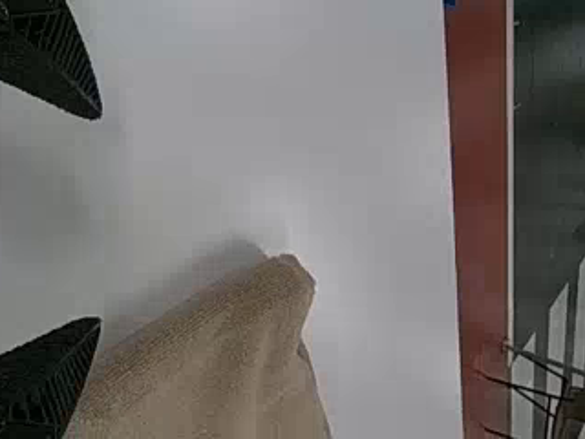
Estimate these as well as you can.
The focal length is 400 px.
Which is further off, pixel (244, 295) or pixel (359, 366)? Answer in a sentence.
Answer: Of pixel (244, 295) and pixel (359, 366), the one with the larger depth is pixel (359, 366).
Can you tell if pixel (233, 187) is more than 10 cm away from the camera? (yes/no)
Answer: Yes
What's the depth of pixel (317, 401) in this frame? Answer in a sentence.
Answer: Pixel (317, 401) is at a depth of 36.0 cm.
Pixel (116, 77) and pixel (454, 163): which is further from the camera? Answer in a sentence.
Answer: Of pixel (116, 77) and pixel (454, 163), the one sitting further away is pixel (454, 163).
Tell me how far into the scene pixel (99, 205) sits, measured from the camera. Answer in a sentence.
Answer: The distance from the camera to pixel (99, 205) is 21.4 cm.
